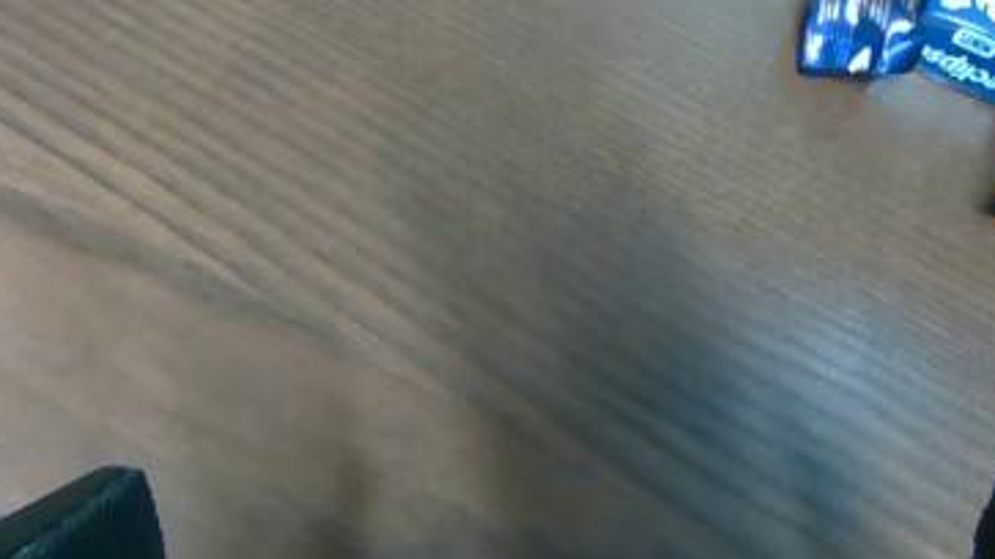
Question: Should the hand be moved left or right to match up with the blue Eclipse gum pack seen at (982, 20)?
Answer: right

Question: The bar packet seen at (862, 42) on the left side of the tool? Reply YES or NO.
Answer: NO

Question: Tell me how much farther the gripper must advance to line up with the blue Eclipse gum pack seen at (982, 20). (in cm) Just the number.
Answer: 19.3

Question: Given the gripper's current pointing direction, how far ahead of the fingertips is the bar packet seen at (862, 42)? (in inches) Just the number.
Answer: 7.2

